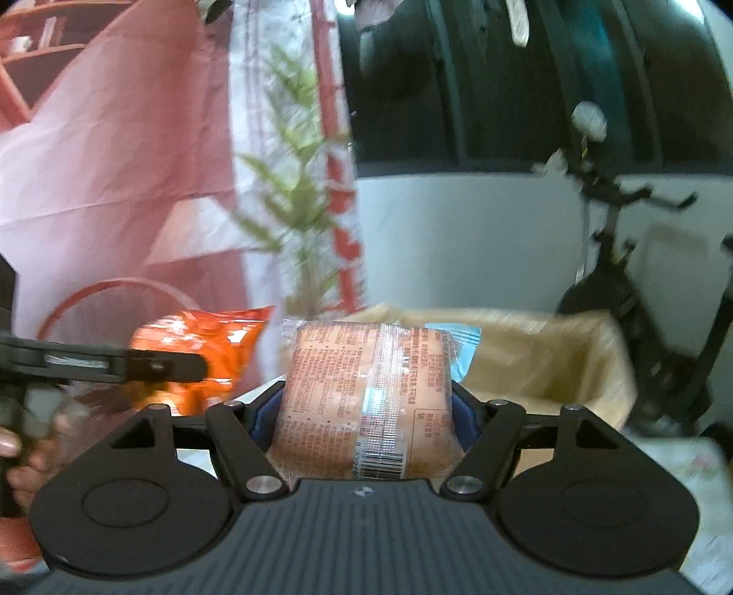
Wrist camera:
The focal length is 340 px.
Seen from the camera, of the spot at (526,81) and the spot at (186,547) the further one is the spot at (526,81).
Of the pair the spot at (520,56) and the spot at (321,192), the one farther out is the spot at (520,56).
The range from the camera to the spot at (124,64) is 41.7 cm.
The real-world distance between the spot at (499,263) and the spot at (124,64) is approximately 144.6 cm.
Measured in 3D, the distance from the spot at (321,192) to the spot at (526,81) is 139.3 cm.
